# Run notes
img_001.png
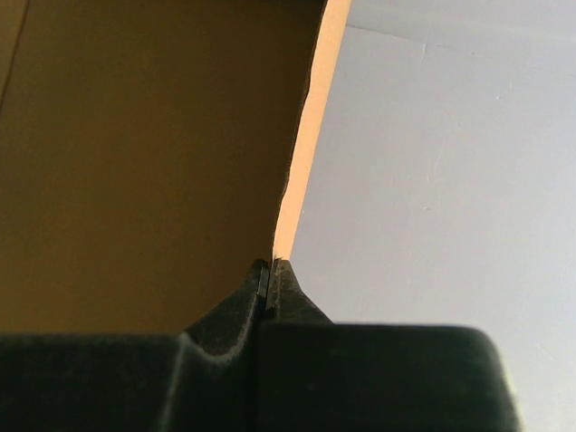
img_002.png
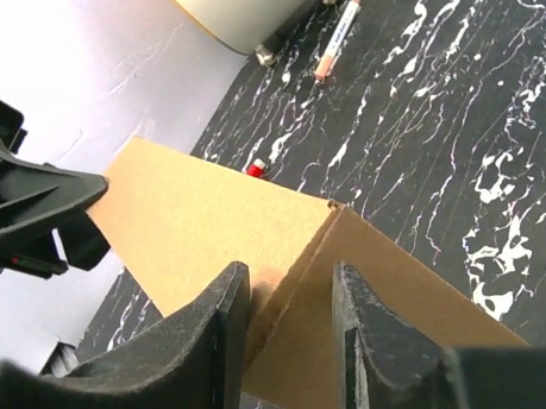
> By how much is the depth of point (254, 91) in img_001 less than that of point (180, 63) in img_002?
656 mm
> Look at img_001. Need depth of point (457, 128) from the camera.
507 mm
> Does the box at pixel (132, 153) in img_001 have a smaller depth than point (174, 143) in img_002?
yes
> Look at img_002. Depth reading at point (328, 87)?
597 mm
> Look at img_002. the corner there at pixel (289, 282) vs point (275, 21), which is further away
point (275, 21)
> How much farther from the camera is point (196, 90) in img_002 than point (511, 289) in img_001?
351 mm
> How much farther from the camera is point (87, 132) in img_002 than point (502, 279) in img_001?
275 mm
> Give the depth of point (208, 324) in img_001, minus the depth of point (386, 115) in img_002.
-399 mm
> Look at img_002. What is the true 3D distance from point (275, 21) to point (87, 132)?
323 mm
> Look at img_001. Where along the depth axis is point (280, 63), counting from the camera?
192 mm
